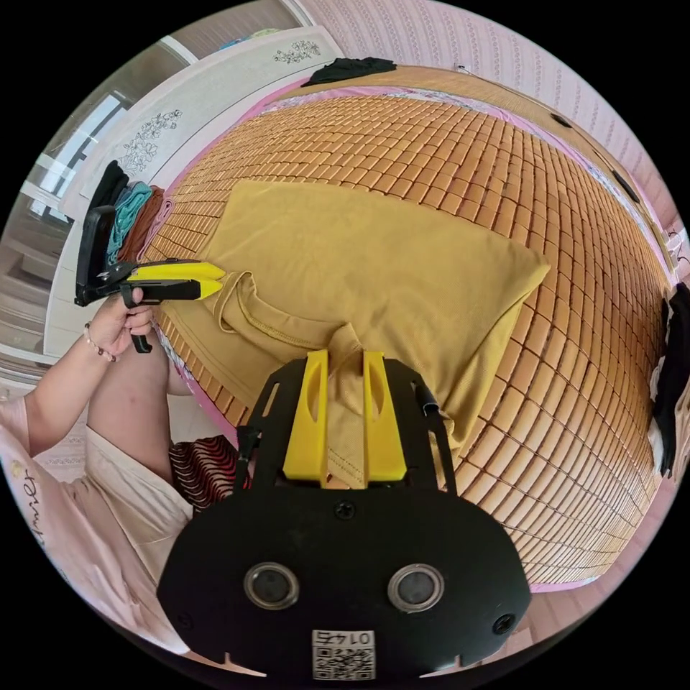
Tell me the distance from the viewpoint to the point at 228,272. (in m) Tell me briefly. 0.223 m or so.
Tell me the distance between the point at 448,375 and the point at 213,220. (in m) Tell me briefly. About 0.421 m, straight-line.
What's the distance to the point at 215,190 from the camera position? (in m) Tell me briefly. Roughly 0.299 m.
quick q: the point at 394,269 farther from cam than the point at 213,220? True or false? False
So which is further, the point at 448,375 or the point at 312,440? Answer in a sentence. I think the point at 448,375.
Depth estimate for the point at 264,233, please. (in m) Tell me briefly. Somewhere near 0.220 m.
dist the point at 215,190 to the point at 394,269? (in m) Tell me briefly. About 0.449 m, straight-line.
